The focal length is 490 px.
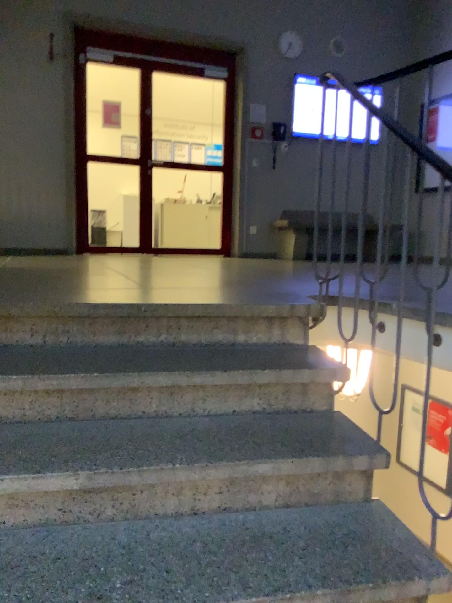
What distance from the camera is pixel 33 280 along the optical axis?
86.5 inches

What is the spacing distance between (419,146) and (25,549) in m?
1.49

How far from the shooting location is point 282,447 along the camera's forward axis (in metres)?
1.43

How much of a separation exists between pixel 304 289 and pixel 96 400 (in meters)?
1.08

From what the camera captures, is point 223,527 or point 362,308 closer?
point 223,527

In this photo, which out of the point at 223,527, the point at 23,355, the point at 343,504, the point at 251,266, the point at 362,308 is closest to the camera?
the point at 223,527

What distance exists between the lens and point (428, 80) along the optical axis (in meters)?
1.81

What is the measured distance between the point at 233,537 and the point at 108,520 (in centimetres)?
34

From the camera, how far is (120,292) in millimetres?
2057

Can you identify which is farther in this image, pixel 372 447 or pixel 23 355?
pixel 23 355

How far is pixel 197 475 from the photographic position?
1331 millimetres

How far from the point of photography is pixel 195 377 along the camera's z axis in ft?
5.24

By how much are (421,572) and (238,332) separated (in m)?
0.99

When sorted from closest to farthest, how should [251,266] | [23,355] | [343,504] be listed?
[343,504]
[23,355]
[251,266]

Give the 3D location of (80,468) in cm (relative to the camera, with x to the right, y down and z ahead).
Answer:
(-38, 45, 127)

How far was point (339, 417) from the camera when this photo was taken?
165cm

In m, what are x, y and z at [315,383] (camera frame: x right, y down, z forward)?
(0.31, 0.30, 1.67)

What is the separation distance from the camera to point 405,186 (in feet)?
4.60

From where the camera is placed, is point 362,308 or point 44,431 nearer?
point 44,431

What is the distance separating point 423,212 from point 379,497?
0.91 metres

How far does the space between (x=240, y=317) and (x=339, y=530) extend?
0.84 meters

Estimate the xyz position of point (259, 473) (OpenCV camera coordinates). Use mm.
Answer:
(93, 491, 1356)

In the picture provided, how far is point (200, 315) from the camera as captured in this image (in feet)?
6.18
